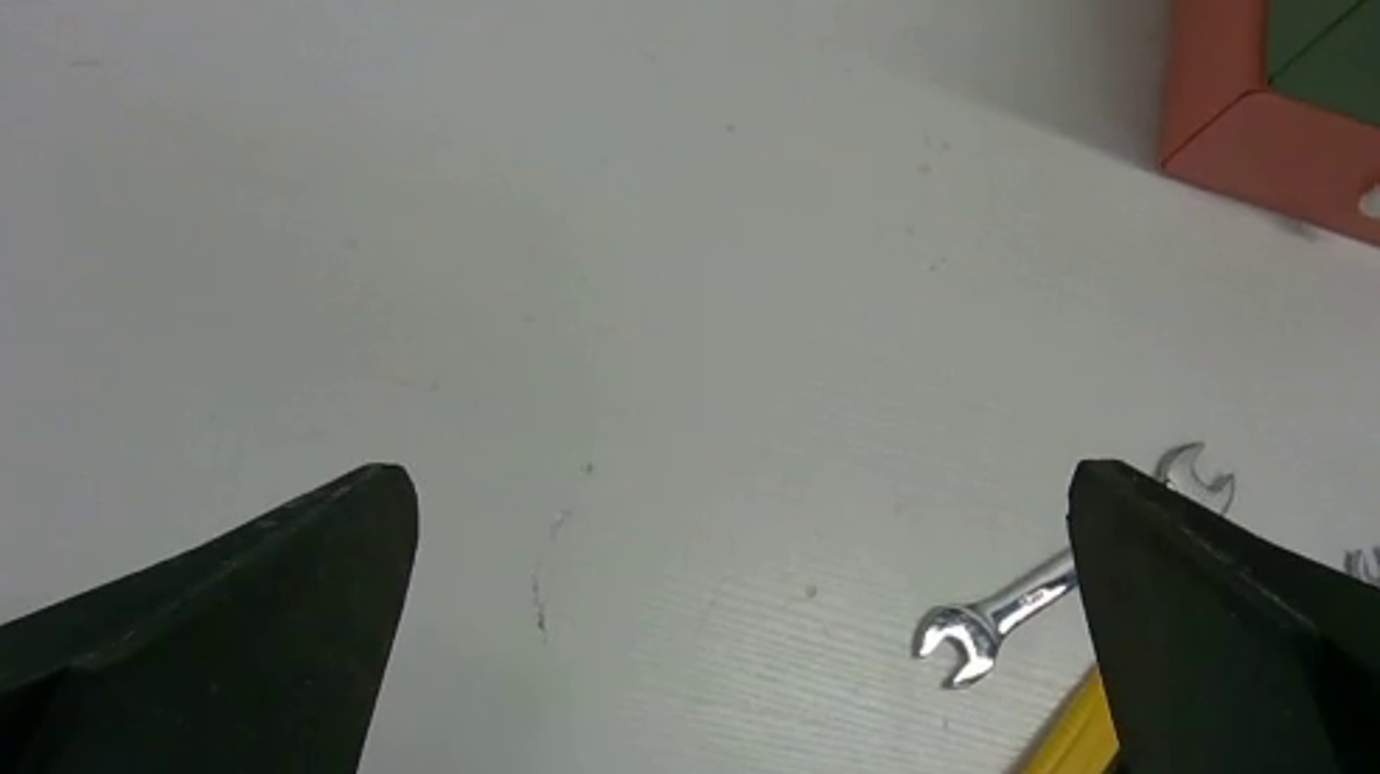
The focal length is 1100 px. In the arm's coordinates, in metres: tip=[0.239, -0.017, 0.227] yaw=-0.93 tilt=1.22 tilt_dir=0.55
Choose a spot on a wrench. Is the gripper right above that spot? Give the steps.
Wrench: at (977, 626)
Going straight down, the gripper lands at: (601, 630)
Gap right in the image ≈ 0.137 m
Gap up in the image ≈ 0.003 m
Image right, in the arm's axes = (cos(yaw), sin(yaw)) = (cos(-0.93), sin(-0.93)) = (0.598, -0.802)
Image up, in the arm's axes = (-sin(yaw), cos(yaw)) = (0.802, 0.598)
Move = gap right * image right + gap up * image up = 0.137 * (0.598, -0.802) + 0.003 * (0.802, 0.598) = (0.084, -0.108) m
Goal = tip + move = (0.239, -0.017) + (0.084, -0.108) = (0.323, -0.125) m
Length of the move = sqrt(0.084^2 + (-0.108)^2) = 0.137 m
Lined up (within 0.02 m)? 0.137 >= 0.02, so no
